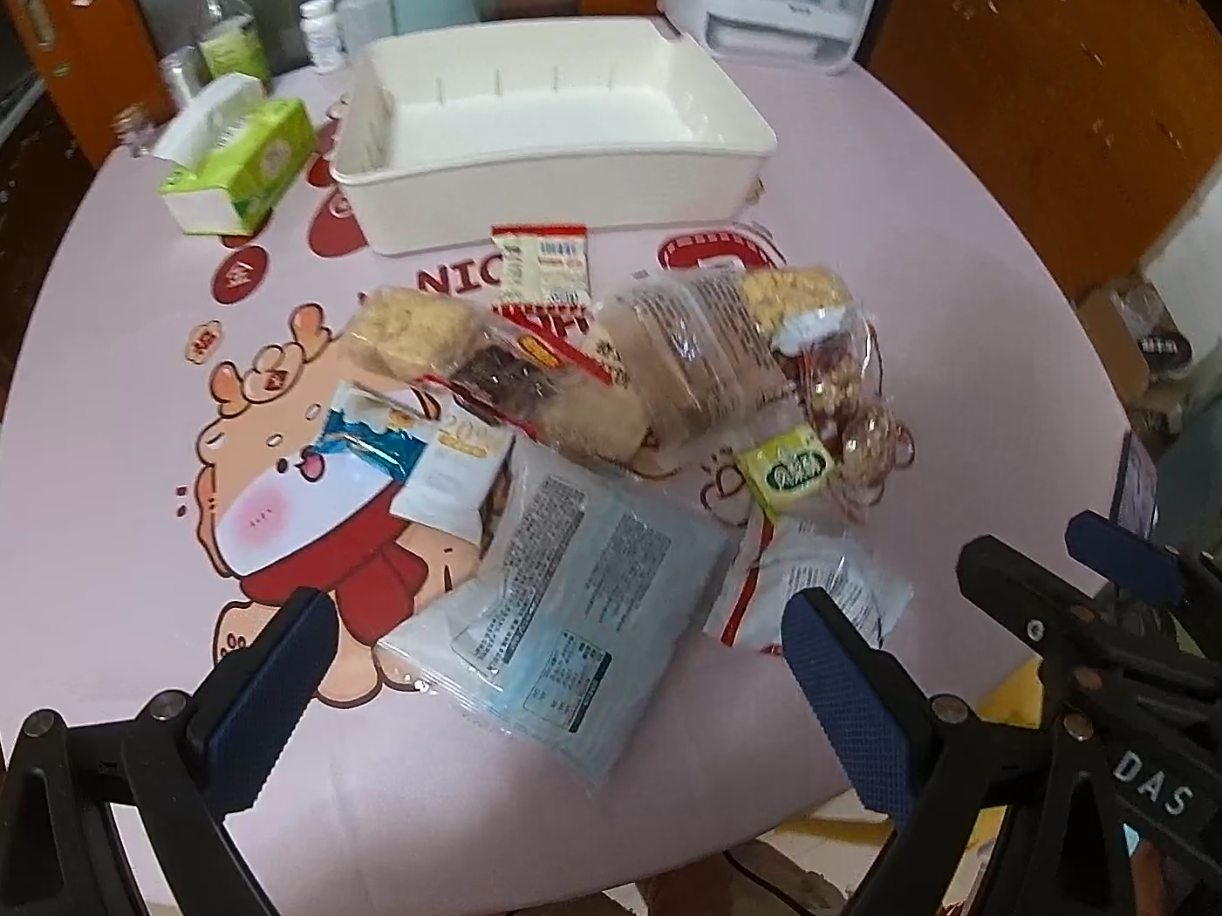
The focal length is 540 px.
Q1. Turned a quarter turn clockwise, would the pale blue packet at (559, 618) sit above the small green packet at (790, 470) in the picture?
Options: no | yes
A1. yes

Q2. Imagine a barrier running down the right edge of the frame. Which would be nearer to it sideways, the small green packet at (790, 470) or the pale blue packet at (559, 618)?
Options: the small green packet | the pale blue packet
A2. the small green packet

